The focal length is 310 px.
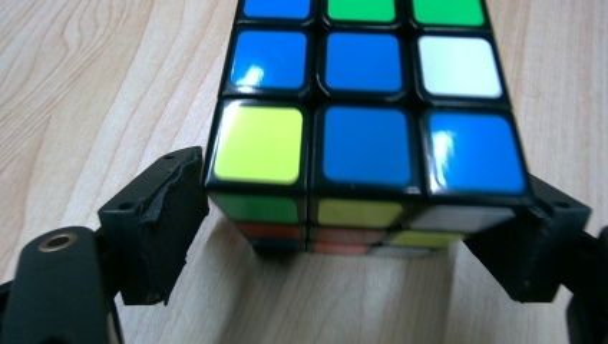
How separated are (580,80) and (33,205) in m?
0.218

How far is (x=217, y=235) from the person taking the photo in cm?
10.5

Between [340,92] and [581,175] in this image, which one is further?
[581,175]

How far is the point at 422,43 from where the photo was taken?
64 millimetres

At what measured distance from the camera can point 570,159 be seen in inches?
4.48

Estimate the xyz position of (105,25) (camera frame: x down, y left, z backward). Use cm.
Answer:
(-7.0, 9.4, -14.7)

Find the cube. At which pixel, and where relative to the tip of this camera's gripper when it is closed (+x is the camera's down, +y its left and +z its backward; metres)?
(366,136), offset (-0.008, -0.001, 0.055)

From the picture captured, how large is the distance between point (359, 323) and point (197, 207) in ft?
0.195

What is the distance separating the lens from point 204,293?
9.8 cm

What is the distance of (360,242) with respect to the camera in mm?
84

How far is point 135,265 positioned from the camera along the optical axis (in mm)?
66

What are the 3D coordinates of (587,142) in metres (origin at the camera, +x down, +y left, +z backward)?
(-0.011, -0.107, -0.117)

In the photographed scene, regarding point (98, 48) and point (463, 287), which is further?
point (98, 48)

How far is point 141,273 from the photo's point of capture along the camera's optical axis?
0.220 ft

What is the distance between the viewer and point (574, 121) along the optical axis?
4.75 inches

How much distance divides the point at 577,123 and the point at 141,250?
155 mm

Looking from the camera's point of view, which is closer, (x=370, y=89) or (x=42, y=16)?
(x=370, y=89)

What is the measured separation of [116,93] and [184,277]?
84 mm
